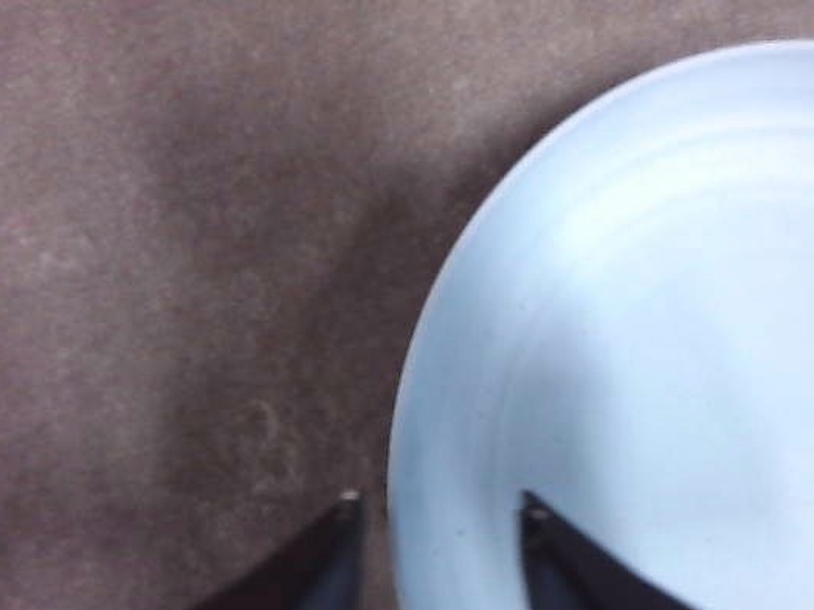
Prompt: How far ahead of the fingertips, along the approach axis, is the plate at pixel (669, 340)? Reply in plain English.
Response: Projected onto the approach axis, the distance from the fingertips to the plate comes to 57 millimeters.

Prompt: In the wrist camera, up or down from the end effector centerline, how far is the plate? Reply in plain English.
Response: In the gripper's frame, the plate sits relative to its pointing line, up or down, at 17 millimeters up.

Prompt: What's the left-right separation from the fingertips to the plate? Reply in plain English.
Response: The left/right displacement of the plate relative to the tool tip is 58 millimeters right.

